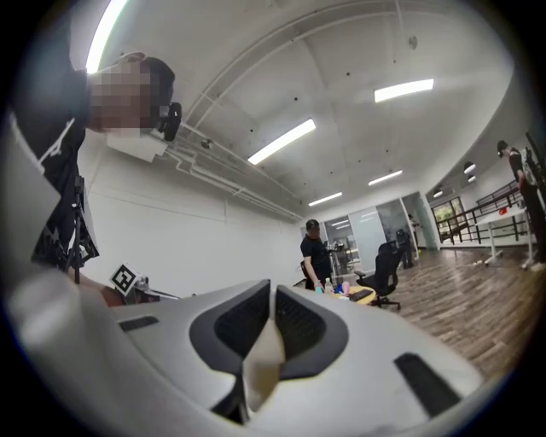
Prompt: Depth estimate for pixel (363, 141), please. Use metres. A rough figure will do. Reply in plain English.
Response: Pixel (363, 141) is at a depth of 2.9 m.

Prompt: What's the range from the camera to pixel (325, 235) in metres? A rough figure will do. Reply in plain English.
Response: The distance between the lens and pixel (325, 235) is 5.2 m.

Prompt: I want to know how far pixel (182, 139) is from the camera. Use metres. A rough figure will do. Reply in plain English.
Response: Relative to the camera, pixel (182, 139) sits at a depth of 1.8 m.

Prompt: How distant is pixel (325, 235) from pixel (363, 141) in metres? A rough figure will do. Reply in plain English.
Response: Pixel (363, 141) and pixel (325, 235) sit about 3.8 m from each other.

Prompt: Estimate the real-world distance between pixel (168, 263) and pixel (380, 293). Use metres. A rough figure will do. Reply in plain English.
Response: The distance separating pixel (168, 263) and pixel (380, 293) is roughly 3.2 m.

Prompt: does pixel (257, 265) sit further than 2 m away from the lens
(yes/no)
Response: yes

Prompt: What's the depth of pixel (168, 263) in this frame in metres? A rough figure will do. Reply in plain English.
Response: The camera sees pixel (168, 263) at a depth of 1.7 m.

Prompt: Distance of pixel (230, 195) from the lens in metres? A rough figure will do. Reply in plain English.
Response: Pixel (230, 195) is at a depth of 3.4 m.

